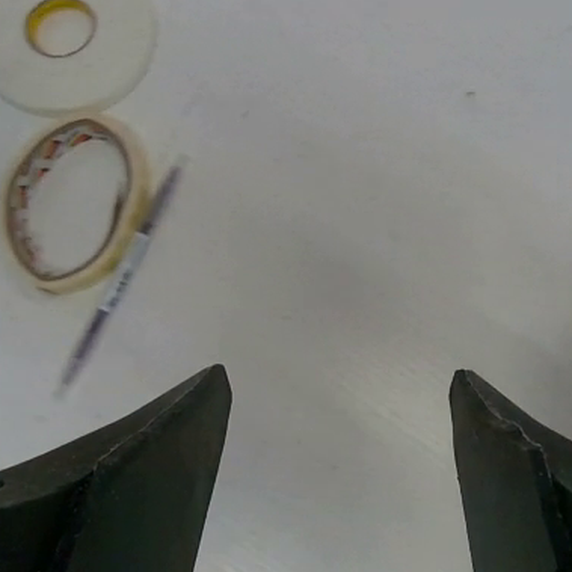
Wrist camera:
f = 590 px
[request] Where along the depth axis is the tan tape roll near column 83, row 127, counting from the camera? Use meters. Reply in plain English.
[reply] In this image, the depth of the tan tape roll near column 83, row 127 is roughly 0.343m.
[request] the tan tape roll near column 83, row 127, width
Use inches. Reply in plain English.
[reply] The tan tape roll near column 83, row 127 is roughly 3.2in across.
